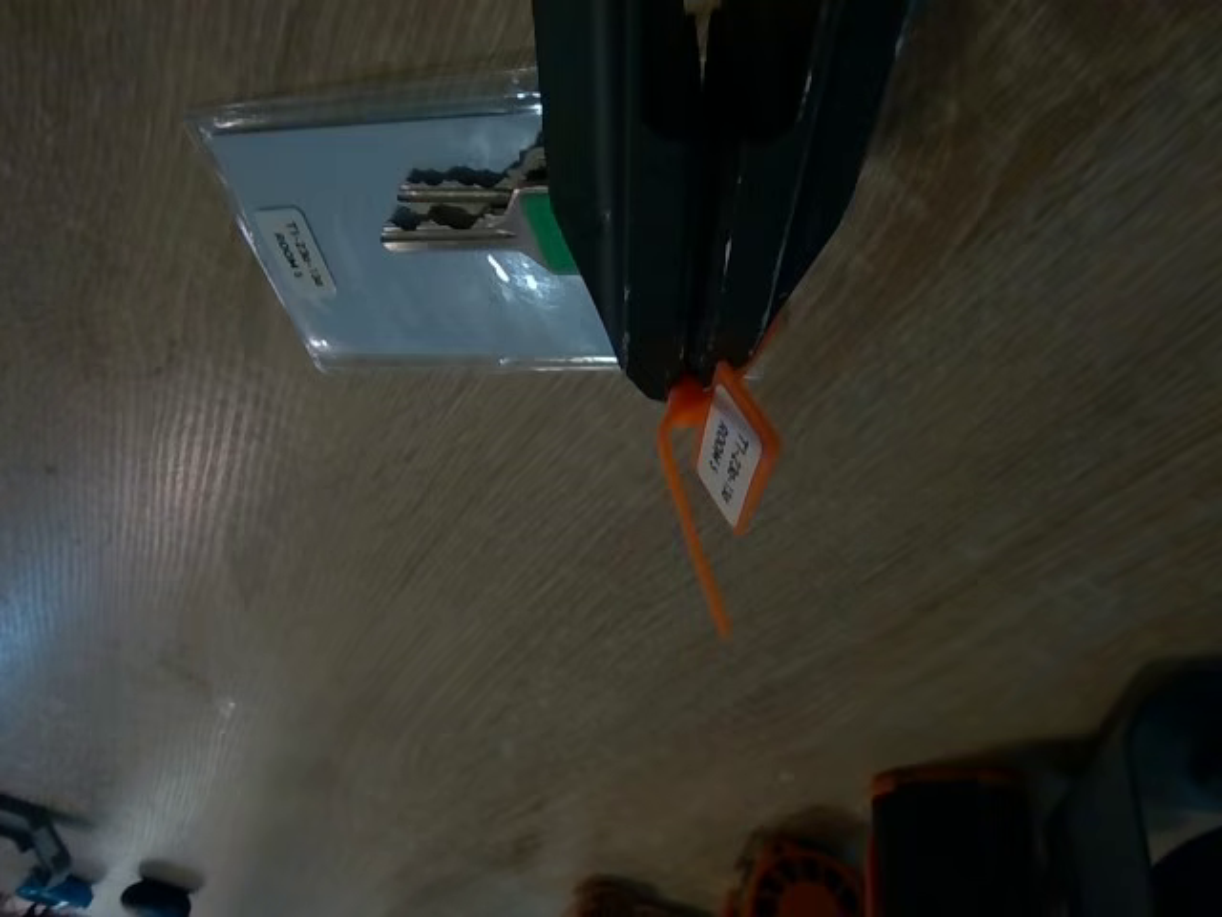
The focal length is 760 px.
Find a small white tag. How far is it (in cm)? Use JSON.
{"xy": [287, 230], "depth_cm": 15.6}
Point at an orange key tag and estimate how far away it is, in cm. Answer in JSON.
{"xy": [739, 444], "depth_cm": 8.9}
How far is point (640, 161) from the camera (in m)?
0.068
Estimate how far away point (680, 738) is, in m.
0.293
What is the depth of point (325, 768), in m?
0.385
